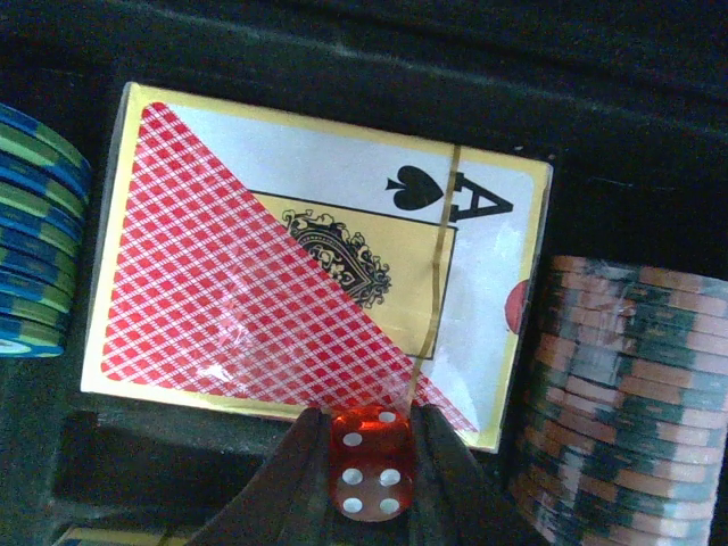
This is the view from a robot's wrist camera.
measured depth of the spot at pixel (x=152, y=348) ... 0.091 m
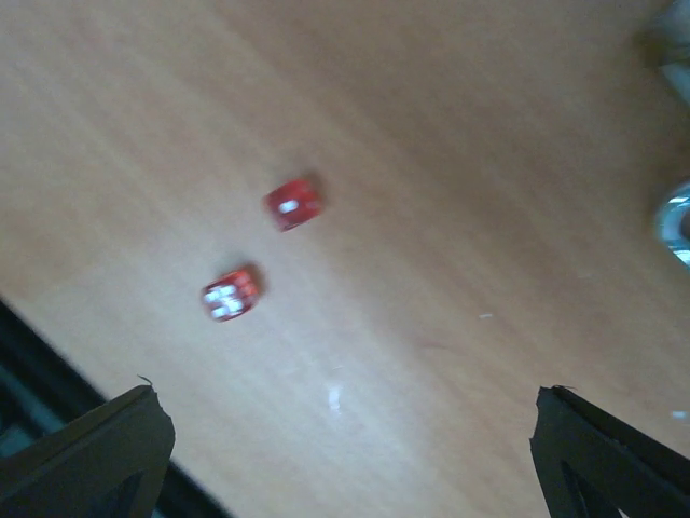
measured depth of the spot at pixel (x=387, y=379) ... 0.185 m
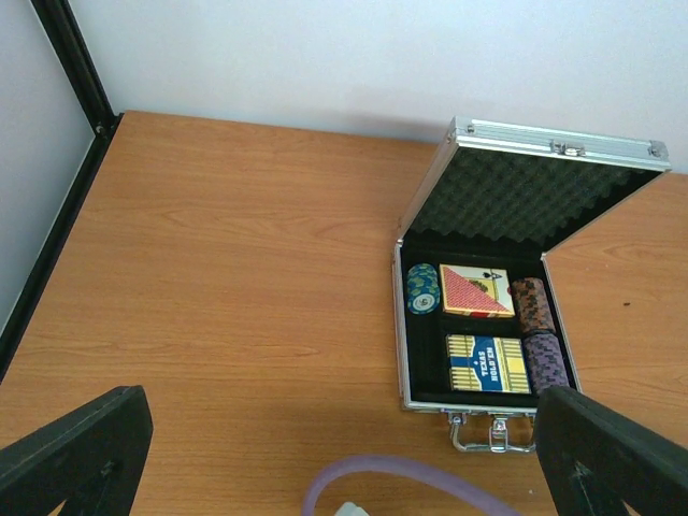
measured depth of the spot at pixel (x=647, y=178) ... 0.393 m
